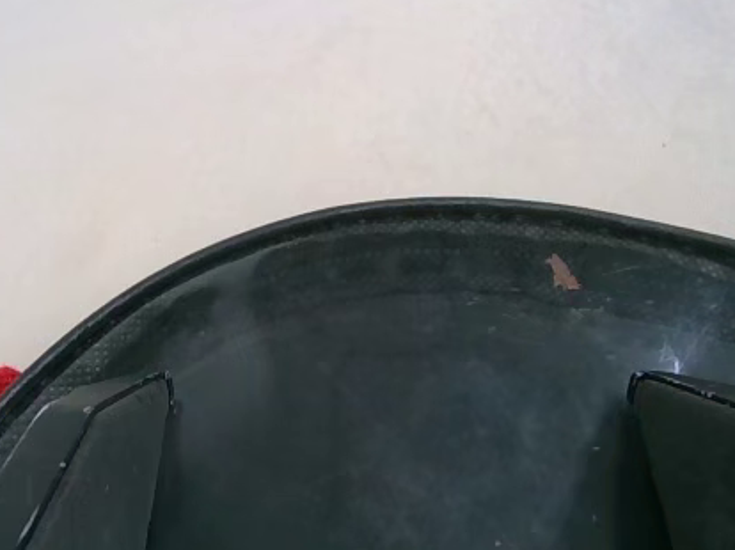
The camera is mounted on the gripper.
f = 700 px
Query: How much distance separates the camera from the black fabric at pixel (400, 353) (m)?
Result: 0.113
Query: The spot at pixel (506, 238) — depth (m)?
Result: 0.127
Query: How far into the scene is the spot at pixel (679, 479), counting from the camera (m)?
Result: 0.084
Query: Which one is less deep in the scene, the spot at pixel (698, 520) or the spot at pixel (245, 339)?
Result: spot at pixel (698, 520)
Query: Can you see whether the spot at pixel (16, 298) or the spot at pixel (673, 490) is farther from the camera?
Result: spot at pixel (16, 298)
